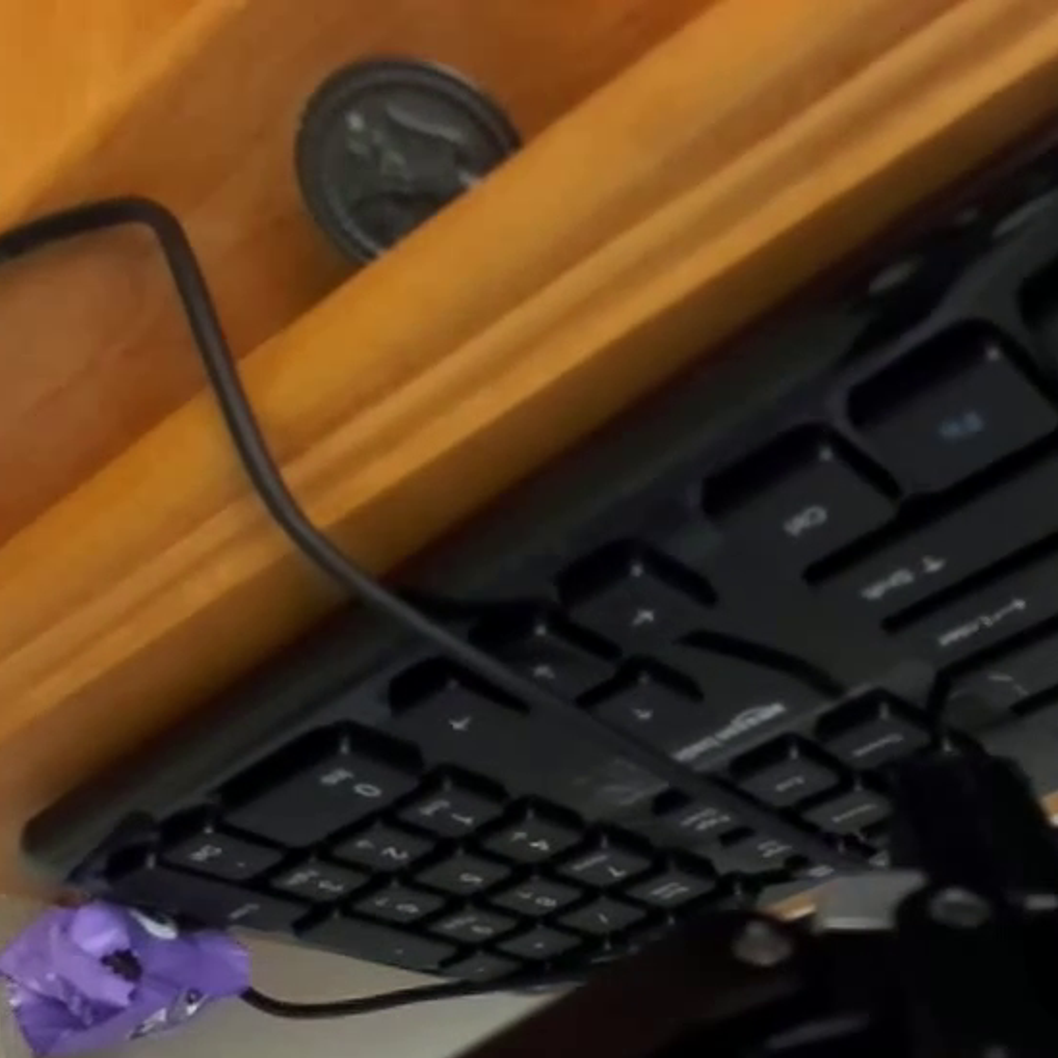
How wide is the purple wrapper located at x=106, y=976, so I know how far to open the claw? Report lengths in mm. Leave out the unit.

27

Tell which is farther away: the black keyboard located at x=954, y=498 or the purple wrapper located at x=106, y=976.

purple wrapper

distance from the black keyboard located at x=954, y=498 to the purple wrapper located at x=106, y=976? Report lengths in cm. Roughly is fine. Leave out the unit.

19

